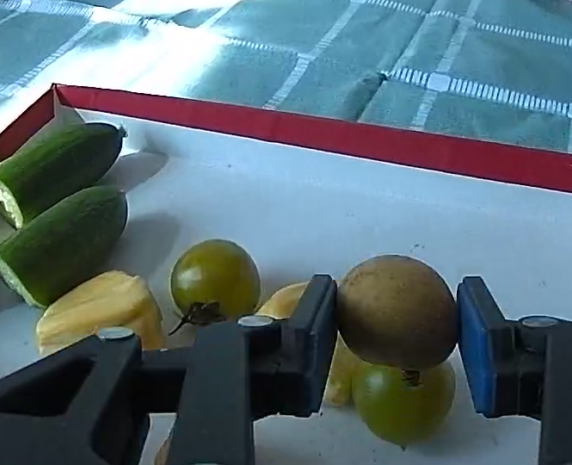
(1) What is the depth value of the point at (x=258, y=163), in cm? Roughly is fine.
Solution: 33
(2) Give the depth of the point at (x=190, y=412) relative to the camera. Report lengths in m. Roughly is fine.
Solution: 0.08
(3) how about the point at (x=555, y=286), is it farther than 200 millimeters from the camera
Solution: Yes.
